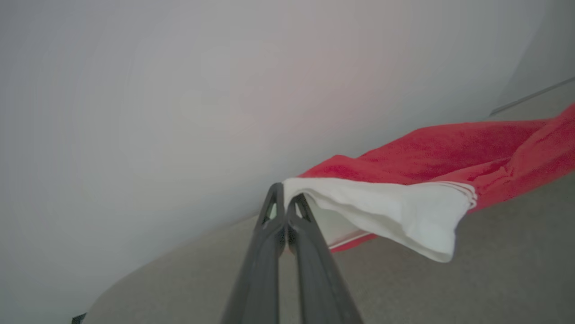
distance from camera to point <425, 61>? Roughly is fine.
About 367 millimeters.
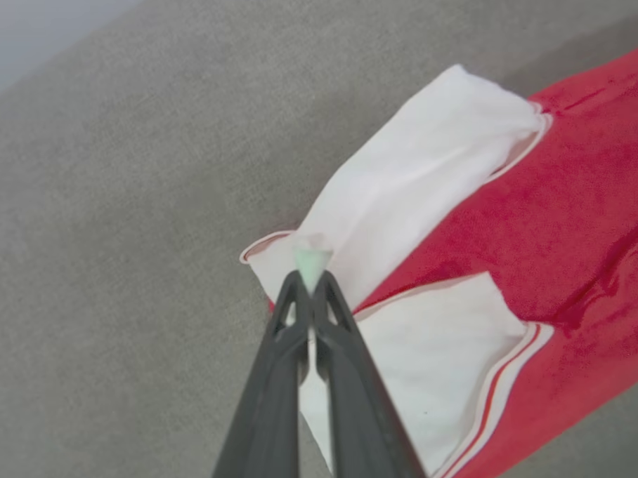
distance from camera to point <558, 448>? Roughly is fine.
About 238 millimeters.
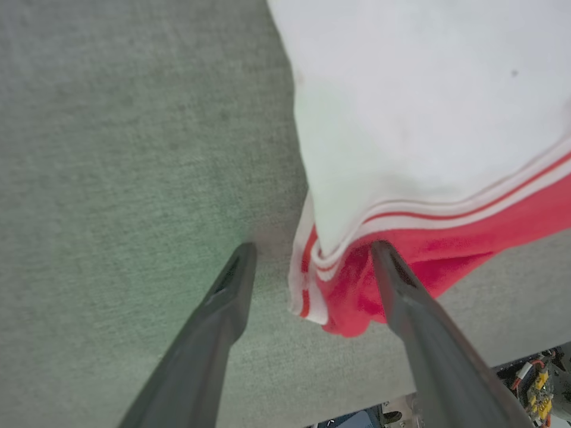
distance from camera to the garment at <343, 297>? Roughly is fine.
About 107 millimeters.
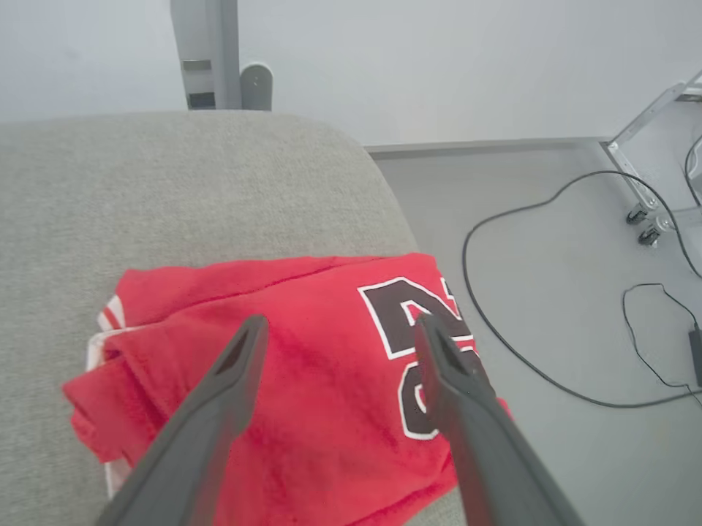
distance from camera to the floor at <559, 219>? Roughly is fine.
About 832 millimeters.
